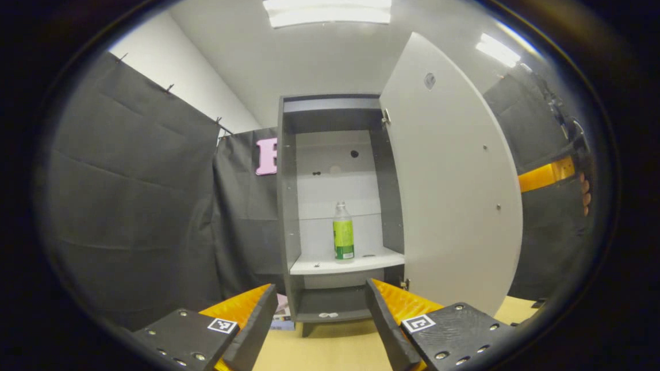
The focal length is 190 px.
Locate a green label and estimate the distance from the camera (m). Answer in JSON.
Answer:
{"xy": [344, 232], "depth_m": 0.549}

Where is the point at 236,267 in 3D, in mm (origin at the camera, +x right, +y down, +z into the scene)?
(-608, 625, 988)

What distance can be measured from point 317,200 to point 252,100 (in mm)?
2755

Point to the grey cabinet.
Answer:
[289, 207]

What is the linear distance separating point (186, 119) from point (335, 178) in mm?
1194

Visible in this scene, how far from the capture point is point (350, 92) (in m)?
0.63

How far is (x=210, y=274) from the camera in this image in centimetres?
88.4

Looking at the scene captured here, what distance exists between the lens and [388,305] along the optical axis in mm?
95

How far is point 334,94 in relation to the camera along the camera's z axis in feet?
2.05

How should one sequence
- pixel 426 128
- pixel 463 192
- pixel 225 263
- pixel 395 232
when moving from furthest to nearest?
pixel 225 263, pixel 395 232, pixel 426 128, pixel 463 192

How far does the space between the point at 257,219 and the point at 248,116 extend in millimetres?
2464

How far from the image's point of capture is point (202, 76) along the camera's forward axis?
4.639ft

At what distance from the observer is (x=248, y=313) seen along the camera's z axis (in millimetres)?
82

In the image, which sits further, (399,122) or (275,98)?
(275,98)

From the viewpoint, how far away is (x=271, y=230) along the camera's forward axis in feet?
3.58

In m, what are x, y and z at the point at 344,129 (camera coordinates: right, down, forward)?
(0.073, -0.305, 0.844)

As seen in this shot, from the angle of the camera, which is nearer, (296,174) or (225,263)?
(296,174)

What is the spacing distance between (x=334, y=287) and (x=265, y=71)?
278.7 centimetres

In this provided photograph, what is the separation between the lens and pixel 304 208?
789mm

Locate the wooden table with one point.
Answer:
(340,351)
